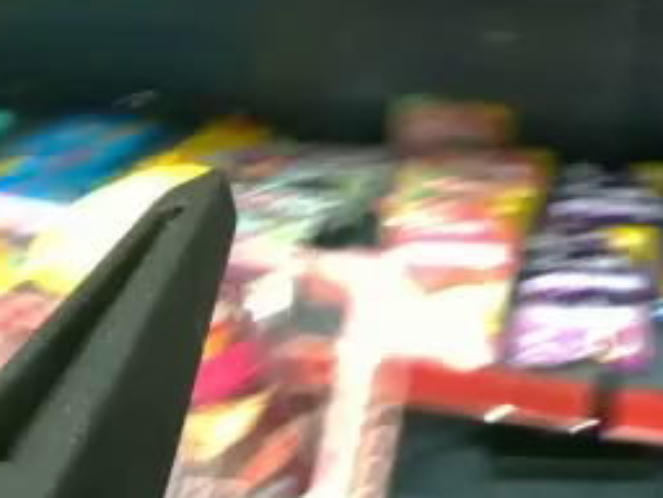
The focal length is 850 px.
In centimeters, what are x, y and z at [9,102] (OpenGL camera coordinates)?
(-36.4, 17.0, -107.2)

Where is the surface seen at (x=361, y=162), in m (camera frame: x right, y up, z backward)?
(0.036, 0.088, -0.879)

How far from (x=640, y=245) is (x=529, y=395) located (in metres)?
0.175

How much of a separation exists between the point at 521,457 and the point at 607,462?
10.6cm

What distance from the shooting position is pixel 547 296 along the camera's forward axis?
699 millimetres

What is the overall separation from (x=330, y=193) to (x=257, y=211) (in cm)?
6.9

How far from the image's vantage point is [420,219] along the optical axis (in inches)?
29.86

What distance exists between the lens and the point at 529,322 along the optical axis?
2.248 ft

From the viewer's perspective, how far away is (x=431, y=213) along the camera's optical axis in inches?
29.93

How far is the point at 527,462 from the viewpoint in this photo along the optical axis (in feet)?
3.305

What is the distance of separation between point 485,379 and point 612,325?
11.5 centimetres

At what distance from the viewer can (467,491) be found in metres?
0.997

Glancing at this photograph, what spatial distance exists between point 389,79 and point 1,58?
461 millimetres

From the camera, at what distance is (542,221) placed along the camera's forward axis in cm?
77.0

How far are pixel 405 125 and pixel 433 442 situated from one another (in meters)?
0.403

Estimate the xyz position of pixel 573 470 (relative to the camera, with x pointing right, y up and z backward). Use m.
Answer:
(0.299, -0.275, -0.990)

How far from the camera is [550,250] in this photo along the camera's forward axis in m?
0.740

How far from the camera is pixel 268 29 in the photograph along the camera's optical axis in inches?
34.91
